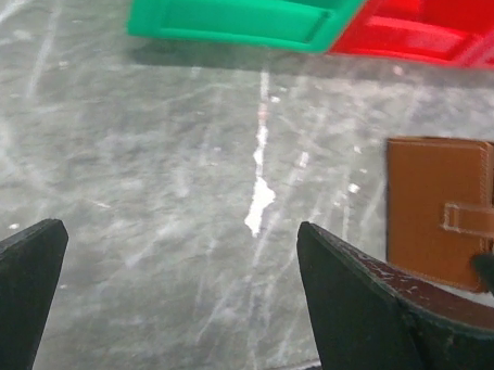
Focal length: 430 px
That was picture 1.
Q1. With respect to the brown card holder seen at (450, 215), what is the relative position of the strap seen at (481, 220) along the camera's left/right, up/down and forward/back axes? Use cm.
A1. 1.1 cm right, 0.2 cm down, 1.6 cm back.

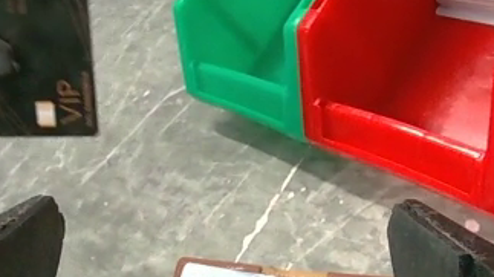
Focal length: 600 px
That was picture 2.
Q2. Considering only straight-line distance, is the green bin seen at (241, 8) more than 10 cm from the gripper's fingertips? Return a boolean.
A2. True

